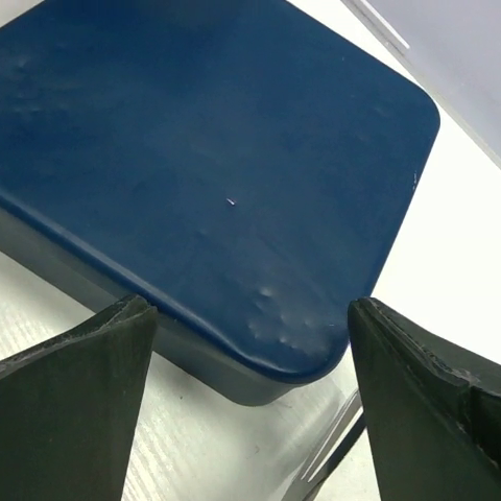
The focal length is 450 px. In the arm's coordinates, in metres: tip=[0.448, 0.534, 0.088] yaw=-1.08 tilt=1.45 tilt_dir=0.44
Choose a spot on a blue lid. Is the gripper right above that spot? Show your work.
Blue lid: pixel (196, 117)
Going straight down, the gripper lands at: (244, 313)
Gap right in the picture ≈ -0.024 m
Gap up in the picture ≈ 0.082 m
Picture right, in the arm's axes = (cos(yaw), sin(yaw)) = (cos(-1.08), sin(-1.08)) = (0.471, -0.882)
Picture up, in the arm's axes = (-sin(yaw), cos(yaw)) = (0.882, 0.471)
Move = gap right · picture right + gap up · picture up = -0.024 · (0.471, -0.882) + 0.082 · (0.882, 0.471) = (0.061, 0.060) m
New position = tip + move = (0.448, 0.534) + (0.061, 0.060) = (0.509, 0.594) m
Length of the move = √(0.061² + 0.060²) = 0.086 m
Lined up (within 0.02 m)? 0.086 ≥ 0.02, so no
